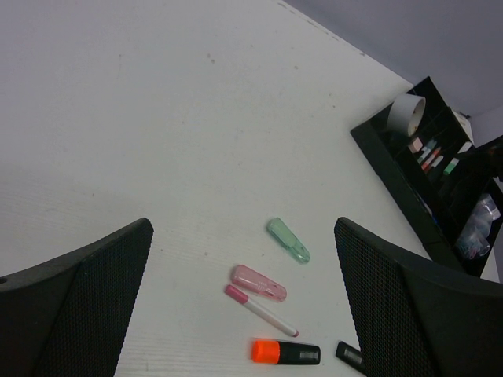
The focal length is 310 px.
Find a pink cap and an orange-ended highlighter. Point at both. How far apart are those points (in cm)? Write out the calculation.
Pink cap: pixel (231, 290), depth ≈ 39.2 cm
Orange-ended highlighter: pixel (268, 351), depth ≈ 38.2 cm
Offset across the image ≈ 8.7 cm
Depth offset = 39.2 - 38.2 = 1.0 cm
Distance = √(offset across the image² + depth offset²) = √(8.7² + 1.0²) = 8.8 cm
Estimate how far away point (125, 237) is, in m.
0.125
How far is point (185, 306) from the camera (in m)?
0.366
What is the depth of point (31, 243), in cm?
31.1
